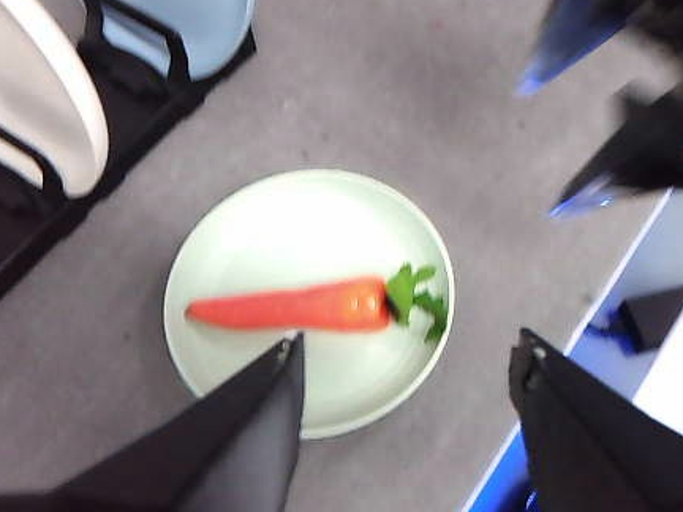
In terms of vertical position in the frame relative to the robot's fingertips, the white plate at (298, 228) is further up.
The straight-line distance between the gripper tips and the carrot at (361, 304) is 375 millimetres.
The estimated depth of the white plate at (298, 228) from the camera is 548 millimetres.
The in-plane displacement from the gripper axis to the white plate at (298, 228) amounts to 86 millimetres left and 134 millimetres down.
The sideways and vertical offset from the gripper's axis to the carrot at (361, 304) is 34 millimetres left and 167 millimetres down.
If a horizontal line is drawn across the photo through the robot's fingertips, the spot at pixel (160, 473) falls below it.
